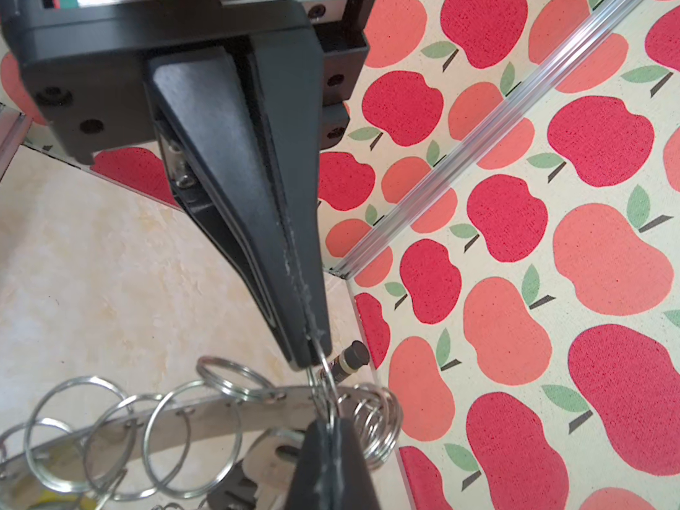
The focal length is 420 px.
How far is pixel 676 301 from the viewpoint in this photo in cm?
60.7

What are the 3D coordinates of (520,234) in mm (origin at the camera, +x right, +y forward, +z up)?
(340, 797, 40)

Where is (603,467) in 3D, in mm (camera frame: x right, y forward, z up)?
(365, 621, -271)

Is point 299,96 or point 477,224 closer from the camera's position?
point 299,96

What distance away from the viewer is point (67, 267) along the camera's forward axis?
559 millimetres

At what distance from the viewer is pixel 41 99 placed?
97mm

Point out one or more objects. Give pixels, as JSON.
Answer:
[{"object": "silver key", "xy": [275, 455]}]

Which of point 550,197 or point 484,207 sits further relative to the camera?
point 484,207

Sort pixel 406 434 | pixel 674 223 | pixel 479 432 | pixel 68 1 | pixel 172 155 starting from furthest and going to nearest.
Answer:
pixel 406 434 → pixel 479 432 → pixel 674 223 → pixel 172 155 → pixel 68 1

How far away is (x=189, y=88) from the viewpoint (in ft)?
0.317

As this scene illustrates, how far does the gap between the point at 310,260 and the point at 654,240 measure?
2.363 feet

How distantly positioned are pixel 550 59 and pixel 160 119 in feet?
2.948

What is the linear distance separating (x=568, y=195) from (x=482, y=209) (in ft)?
0.539

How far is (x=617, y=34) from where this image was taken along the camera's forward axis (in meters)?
0.756

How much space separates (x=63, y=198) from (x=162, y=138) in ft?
2.017

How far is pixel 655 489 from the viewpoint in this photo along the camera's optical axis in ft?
1.897

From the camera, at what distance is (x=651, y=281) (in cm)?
63.2

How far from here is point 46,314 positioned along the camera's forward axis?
0.508m
